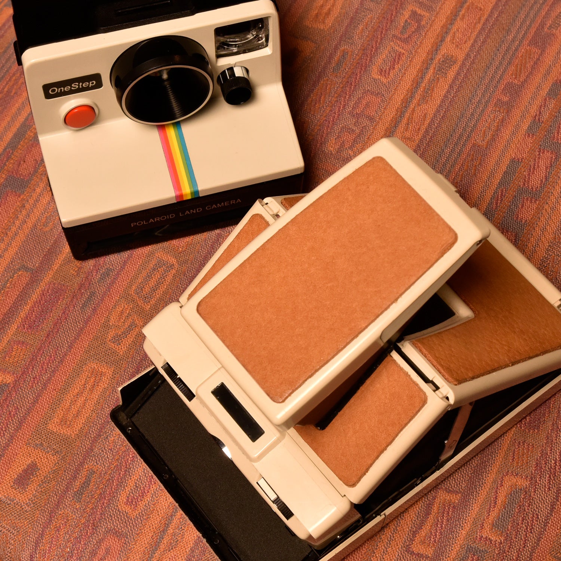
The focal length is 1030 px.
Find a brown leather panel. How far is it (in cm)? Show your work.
Location: (326, 276)
Opposite edges: (234, 354), (418, 195)
Apparent size = sqrt((418 - 234)**2 + (354 - 195)**2) = 243 px
Real size ~ 8.5 cm
Depth = focal length * real size / apparent size = 1030 * 8.5 / 243 = 36.0 cm
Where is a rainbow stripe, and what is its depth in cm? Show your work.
Location: (178, 161)
Opposite edges: (168, 124), (188, 198)
Apparent size = sqrt((188 - 168)**2 + (198 - 124)**2) = 77 px
Real size ~ 3.5 cm
Depth = focal length * real size / apparent size = 1030 * 3.5 / 77 = 46.8 cm
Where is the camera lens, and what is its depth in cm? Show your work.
Location: (162, 79)
Opposite edges: (115, 91), (209, 68)
Apparent size = sqrt((209 - 115)**2 + (91 - 68)**2) = 97 px
Real size ~ 4.3 cm
Depth = focal length * real size / apparent size = 1030 * 4.3 / 97 = 45.7 cm
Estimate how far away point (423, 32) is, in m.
0.576
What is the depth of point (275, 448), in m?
0.397
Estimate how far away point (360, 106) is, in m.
0.560
